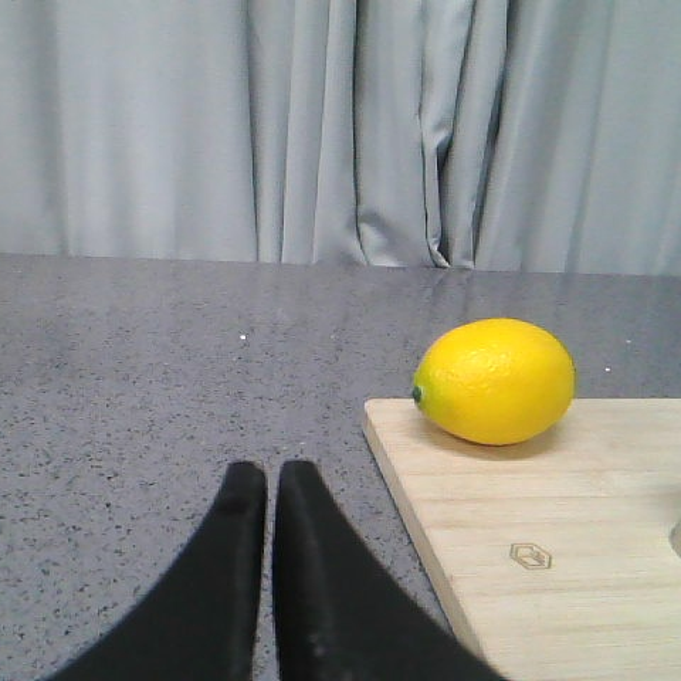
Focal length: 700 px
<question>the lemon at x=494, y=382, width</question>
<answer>2.9 in, roughly.</answer>
